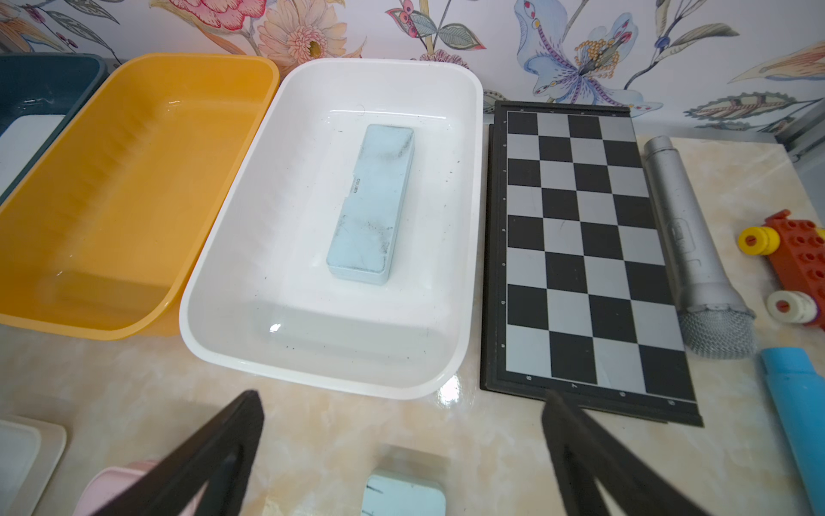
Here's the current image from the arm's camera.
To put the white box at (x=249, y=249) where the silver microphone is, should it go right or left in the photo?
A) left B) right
B) right
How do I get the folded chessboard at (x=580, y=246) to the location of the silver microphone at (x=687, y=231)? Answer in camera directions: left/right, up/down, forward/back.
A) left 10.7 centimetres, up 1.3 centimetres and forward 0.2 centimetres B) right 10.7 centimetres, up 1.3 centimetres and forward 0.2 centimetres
B) right 10.7 centimetres, up 1.3 centimetres and forward 0.2 centimetres
